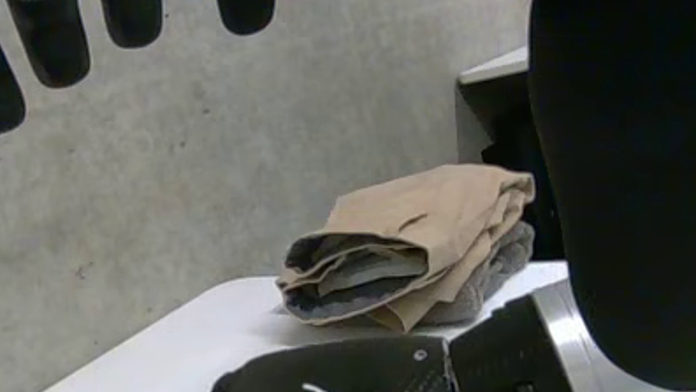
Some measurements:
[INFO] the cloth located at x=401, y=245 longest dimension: 24.0 cm.
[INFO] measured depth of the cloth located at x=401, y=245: 58.1 cm.
